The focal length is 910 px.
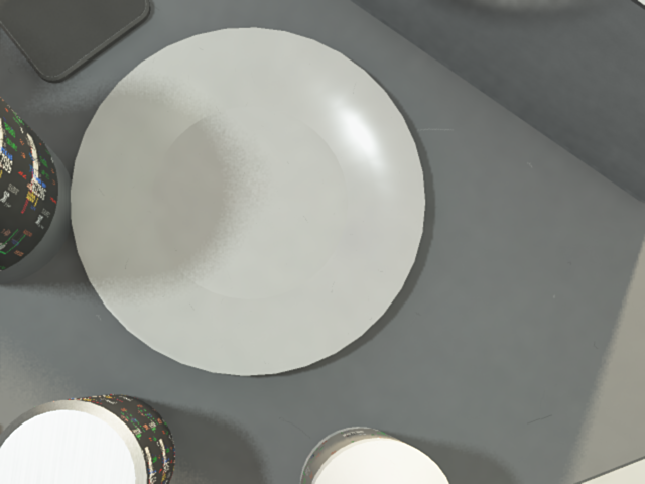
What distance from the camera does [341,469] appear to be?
0.384 metres

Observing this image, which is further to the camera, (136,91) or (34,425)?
(136,91)

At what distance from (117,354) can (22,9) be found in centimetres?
20.0

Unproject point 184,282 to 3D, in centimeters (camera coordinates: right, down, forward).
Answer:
(-7.5, 2.2, 49.9)

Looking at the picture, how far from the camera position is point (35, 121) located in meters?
0.512

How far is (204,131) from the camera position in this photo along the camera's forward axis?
1.682ft

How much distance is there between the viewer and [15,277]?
1.604 feet

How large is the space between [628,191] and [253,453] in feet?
0.842

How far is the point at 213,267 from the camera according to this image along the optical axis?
0.502m

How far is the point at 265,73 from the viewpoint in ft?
1.681

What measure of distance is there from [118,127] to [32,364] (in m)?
0.136

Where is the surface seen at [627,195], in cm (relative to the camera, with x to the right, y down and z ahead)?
(17.5, -2.7, 52.5)

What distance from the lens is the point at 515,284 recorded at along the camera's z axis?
1.687 ft

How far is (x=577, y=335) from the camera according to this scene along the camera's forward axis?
0.512 metres

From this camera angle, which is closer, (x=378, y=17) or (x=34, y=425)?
(x=34, y=425)

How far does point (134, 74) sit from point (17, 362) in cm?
16.9

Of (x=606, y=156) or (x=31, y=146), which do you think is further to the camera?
(x=606, y=156)
